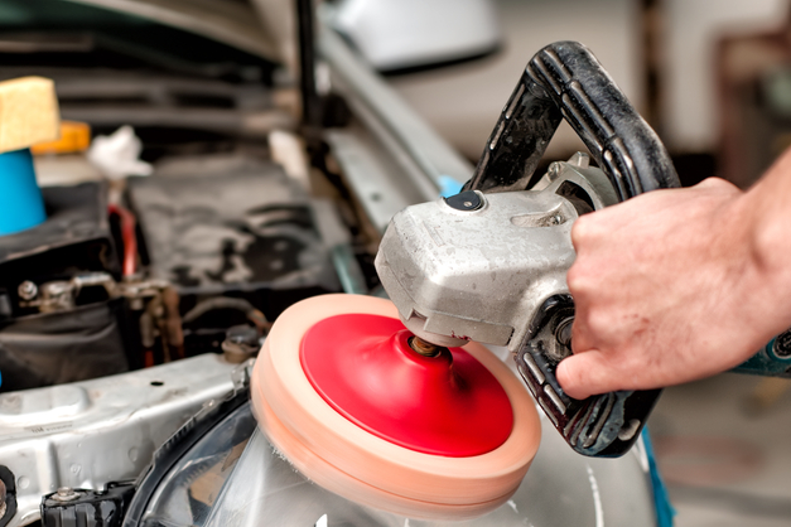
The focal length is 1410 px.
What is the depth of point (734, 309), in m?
0.708
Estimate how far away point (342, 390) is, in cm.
77.2
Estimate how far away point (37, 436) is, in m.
0.834
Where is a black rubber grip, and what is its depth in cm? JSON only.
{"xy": [623, 167], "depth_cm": 74.6}
